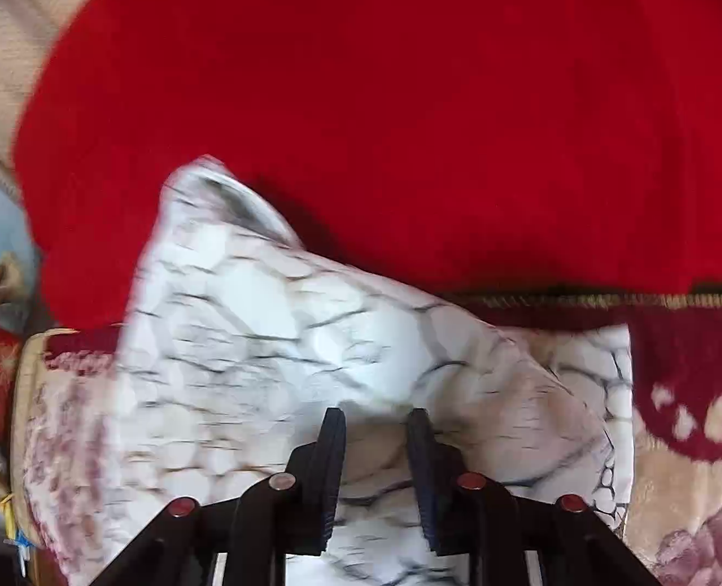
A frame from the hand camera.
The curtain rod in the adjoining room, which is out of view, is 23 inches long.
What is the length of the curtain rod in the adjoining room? The curtain rod is 23 inches long.
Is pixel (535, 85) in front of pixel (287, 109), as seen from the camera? yes
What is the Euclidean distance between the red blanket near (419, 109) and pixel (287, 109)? about 71 millimeters
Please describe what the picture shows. The two black fingers of a gripper are positioned over a creased white cloth with a dark cell-like pattern, with a large piece of plain red fabric beyond it and a maroon and beige patterned fabric beneath.
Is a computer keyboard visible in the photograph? No, it is not.
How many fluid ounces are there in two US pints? 32 US fluid ounces.
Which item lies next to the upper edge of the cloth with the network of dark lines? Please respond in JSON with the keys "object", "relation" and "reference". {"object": "red fabric", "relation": "next to", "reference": "cloth with a network of dark lines"}
